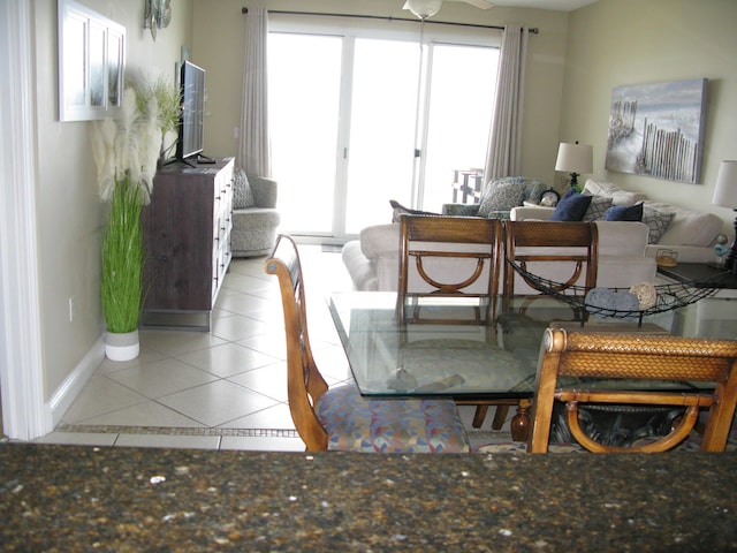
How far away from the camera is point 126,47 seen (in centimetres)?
435

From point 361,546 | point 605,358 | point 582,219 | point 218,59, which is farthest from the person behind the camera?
point 218,59

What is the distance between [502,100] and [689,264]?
3895 mm

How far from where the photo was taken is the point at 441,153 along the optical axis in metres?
8.34

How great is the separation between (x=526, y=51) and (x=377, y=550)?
26.7 ft

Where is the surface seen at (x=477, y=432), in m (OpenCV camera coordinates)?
(0.50, 0.72, 3.31)

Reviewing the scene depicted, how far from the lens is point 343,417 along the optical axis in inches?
86.0

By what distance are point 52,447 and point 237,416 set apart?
2.51 metres

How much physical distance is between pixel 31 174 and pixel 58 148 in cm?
35

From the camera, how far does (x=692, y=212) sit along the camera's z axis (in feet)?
17.6

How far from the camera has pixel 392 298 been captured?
297cm

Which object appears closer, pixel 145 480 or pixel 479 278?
pixel 145 480

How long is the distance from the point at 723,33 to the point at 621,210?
64.6 inches

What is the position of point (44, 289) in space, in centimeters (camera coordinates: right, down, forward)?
(-136, 6, 301)

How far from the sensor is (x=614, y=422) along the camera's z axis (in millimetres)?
2299

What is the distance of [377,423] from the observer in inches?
84.4

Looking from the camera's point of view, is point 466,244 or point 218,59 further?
point 218,59

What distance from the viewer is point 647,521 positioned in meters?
0.79

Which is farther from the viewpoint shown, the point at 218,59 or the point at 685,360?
the point at 218,59

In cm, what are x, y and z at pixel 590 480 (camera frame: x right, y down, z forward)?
(27, 25, 88)

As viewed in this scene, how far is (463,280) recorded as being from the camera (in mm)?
3711

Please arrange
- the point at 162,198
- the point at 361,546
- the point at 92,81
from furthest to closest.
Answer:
the point at 162,198 → the point at 92,81 → the point at 361,546

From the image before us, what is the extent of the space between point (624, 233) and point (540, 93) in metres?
4.87
